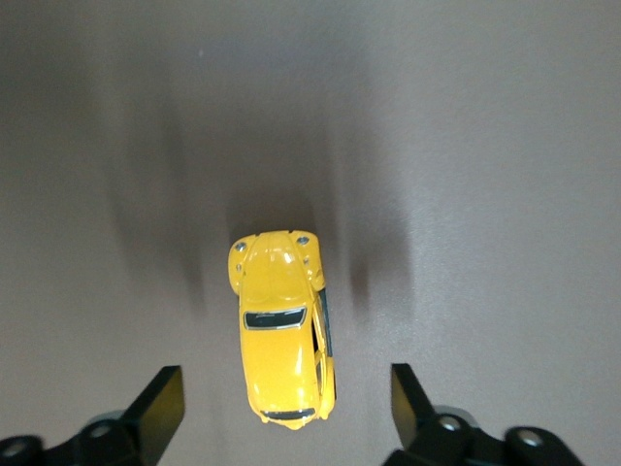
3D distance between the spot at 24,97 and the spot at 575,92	28.3 cm.
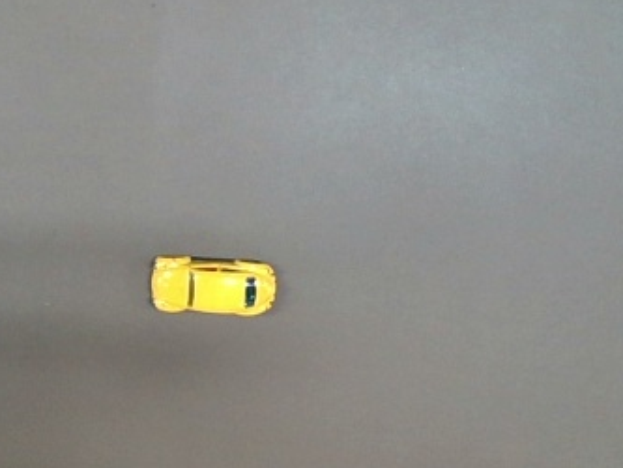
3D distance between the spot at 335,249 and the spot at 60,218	24.3 cm.
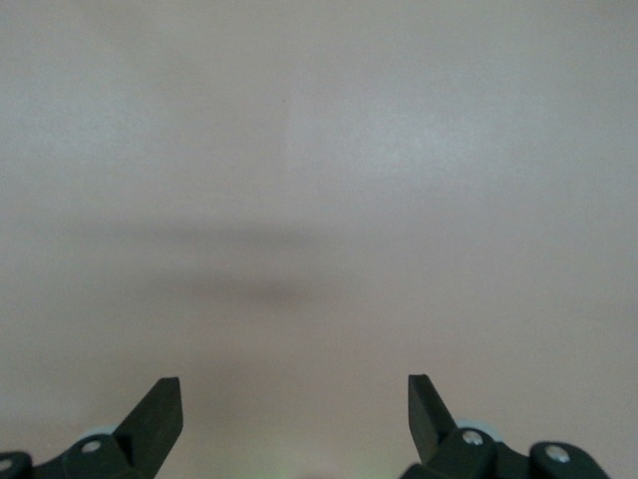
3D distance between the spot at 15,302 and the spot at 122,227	24.8 cm.
